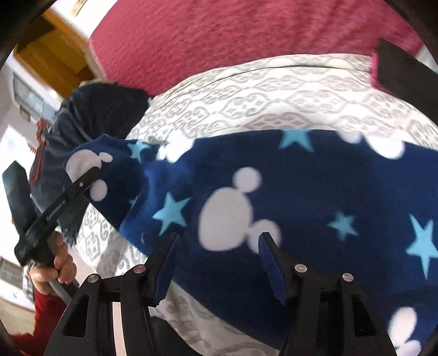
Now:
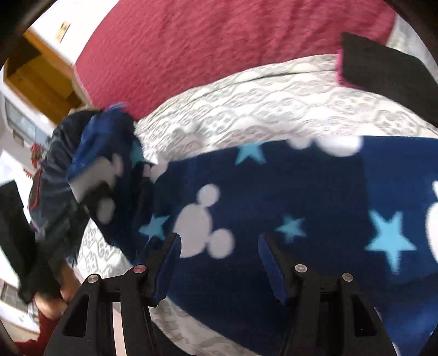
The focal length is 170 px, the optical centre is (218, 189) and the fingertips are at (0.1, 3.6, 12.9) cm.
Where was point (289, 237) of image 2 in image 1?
[342, 234]
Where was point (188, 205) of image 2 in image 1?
[220, 189]
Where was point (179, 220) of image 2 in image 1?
[208, 205]
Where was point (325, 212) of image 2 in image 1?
[373, 212]
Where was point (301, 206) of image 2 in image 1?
[351, 203]
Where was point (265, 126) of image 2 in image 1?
[302, 114]
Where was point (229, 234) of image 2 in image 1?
[274, 226]
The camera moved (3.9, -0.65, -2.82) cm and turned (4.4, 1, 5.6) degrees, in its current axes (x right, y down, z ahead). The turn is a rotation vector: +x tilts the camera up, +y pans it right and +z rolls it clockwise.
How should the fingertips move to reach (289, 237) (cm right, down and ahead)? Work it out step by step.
Same point in image 1: (342, 234)
Lens distortion: too large to triangulate
Depth by eye ~ 13.8 cm
Right of the camera ~ 6.3 cm
Down from the camera ~ 4.2 cm
From the fingertips = (right, down, depth) - fingertips = (6.3, 4.2, 13.8) - (0.1, 3.6, 12.9) = (6.2, 0.6, 0.9) cm
Between the fingers? no
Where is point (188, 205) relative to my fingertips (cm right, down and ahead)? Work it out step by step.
Same point in image 1: (220, 189)
Lens distortion: small
Corrected for the turn = (220, 189) rotated by (-4.4, -1, -5.6) degrees = (218, 202)
Parallax in x = 218 - 188 = 30 px
Pixels from centre = 218 - 218 = 0 px
Depth = (focal length * move right - pixels from centre * move ahead) / parallax = (170 * 3.9 - 0 * (-2.82)) / 30 = (663 - 0) / 30 = 663 / 30 = 22.1 cm
Right of the camera ~ -4.1 cm
Down from the camera ~ 2.1 cm
From the fingertips = (right, down, depth) - fingertips = (-4.1, 2.1, 22.1) - (0.1, 3.6, 12.9) = (-4.2, -1.5, 9.2) cm
Between the fingers? no
